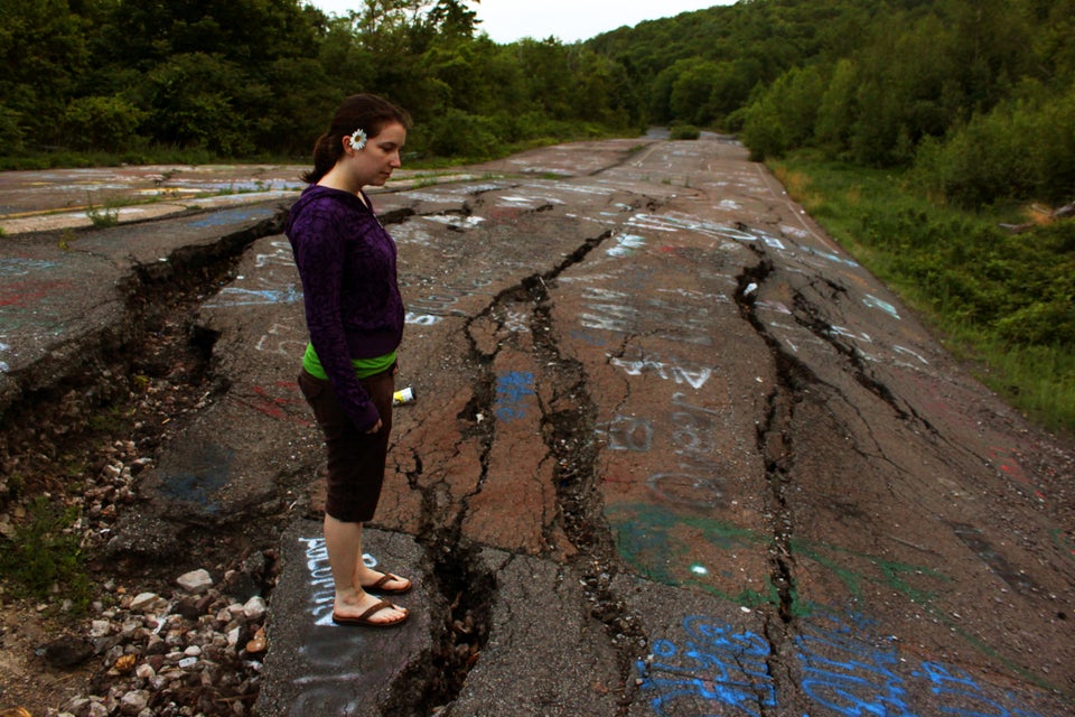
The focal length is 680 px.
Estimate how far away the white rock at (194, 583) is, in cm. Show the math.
Endpoints: (175, 581), (213, 581)
Physical size ≈ 15.2 cm
Apparent size = 213 − 175 = 38 px
Depth = focal length × physical size ÷ apparent size = 680 × 15.2 ÷ 38 = 272.0 cm
